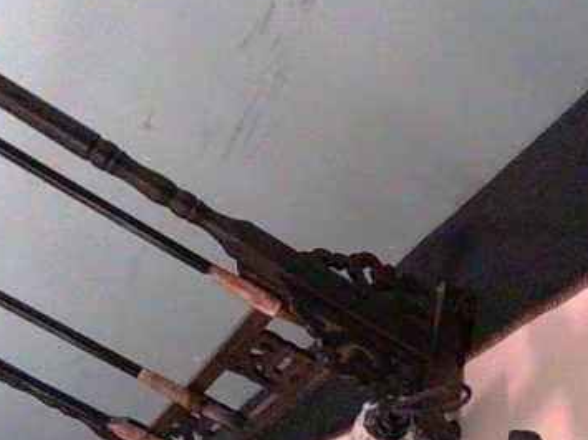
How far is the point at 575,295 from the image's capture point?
0.269m

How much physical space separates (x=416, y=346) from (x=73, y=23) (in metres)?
0.317

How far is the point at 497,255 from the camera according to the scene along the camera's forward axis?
365 mm

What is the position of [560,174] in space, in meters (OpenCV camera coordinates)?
(0.146, -0.025, 0.347)

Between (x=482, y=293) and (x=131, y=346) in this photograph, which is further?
(x=131, y=346)

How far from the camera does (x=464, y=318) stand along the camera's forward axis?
0.347 meters

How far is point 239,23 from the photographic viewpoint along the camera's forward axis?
421 mm

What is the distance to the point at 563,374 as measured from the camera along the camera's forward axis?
25.0 cm

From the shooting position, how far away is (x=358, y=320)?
313mm

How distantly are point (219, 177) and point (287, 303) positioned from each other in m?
0.223

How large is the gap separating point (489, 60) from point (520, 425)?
22.4 cm

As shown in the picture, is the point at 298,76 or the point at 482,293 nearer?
the point at 482,293

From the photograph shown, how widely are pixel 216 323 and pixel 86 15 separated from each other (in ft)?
1.055

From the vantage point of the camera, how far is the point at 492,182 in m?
0.428

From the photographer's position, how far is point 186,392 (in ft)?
1.311

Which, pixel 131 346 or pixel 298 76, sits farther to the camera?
pixel 131 346

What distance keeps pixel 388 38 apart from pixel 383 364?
20.2 cm

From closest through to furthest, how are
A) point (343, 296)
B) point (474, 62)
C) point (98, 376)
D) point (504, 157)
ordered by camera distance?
point (343, 296), point (474, 62), point (504, 157), point (98, 376)

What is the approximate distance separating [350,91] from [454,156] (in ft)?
0.274

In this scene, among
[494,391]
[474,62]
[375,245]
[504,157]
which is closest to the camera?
[494,391]

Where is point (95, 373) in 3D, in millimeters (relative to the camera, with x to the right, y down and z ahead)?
(-239, 185, 799)

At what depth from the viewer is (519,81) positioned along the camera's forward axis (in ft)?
1.280

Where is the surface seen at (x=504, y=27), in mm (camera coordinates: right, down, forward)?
(121, -111, 371)
